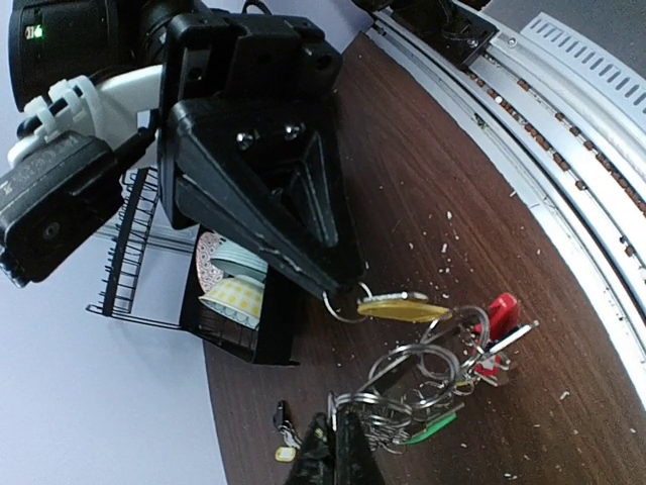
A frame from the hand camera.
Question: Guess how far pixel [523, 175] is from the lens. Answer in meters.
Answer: Roughly 0.27m.

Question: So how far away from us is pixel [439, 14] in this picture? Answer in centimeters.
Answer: Roughly 33cm.

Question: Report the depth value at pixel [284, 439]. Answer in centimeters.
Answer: Roughly 44cm.

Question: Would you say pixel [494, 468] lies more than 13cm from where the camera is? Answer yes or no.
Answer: Yes.

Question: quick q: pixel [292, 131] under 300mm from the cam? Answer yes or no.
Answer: Yes.

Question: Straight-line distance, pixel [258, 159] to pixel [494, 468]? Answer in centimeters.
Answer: Roughly 30cm.

